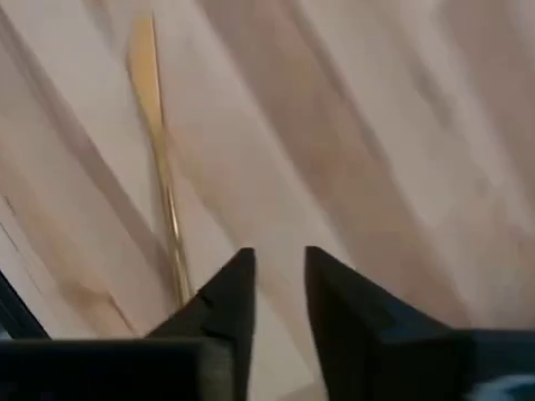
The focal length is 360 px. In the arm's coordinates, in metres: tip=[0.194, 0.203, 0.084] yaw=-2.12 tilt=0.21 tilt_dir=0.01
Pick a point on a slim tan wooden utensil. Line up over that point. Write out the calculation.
Slim tan wooden utensil: pixel (158, 146)
Going straight down, the gripper lands at: (285, 203)
Error right in the picture ≈ -0.071 m
Error up in the picture ≈ 0.032 m
Picture right, in the arm's axes = (cos(yaw), sin(yaw)) = (cos(-2.12), sin(-2.12)) = (-0.522, -0.853)
Picture up, in the arm's axes = (-sin(yaw), cos(yaw)) = (0.853, -0.522)
Move = error right × picture right + error up × picture up = -0.071 × (-0.522, -0.853) + 0.032 × (0.853, -0.522) = (0.064, 0.044) m
Target = tip + move = (0.194, 0.203) + (0.064, 0.044) = (0.258, 0.247) m
Length of the move = √(0.064² + 0.044²) = 0.078 m
Lined up before moving (within 0.02 m)? 0.078 ≥ 0.02, so no
